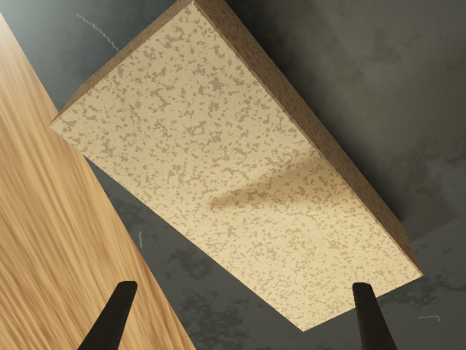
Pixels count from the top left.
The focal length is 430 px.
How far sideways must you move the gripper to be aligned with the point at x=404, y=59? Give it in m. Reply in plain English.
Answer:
To line the gripper up with the point at x=404, y=59, it needs to move 0.060 meters to the right.
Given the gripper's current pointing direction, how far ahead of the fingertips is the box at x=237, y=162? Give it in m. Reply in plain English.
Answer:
Counting only the direction the gripper points, the box at x=237, y=162 is ahead of the jaw tips by 0.033 meters.
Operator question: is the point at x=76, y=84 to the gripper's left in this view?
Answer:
Yes
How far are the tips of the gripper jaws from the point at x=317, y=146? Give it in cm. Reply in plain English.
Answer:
Right now, the point at x=317, y=146 is 5.3 centimeters from the gripper tips.
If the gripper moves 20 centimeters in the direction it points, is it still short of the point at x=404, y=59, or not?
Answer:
No
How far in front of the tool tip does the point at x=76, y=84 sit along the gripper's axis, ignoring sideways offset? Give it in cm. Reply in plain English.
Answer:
The gripper's remaining advance to be level with the point at x=76, y=84 is 6.4 centimeters.
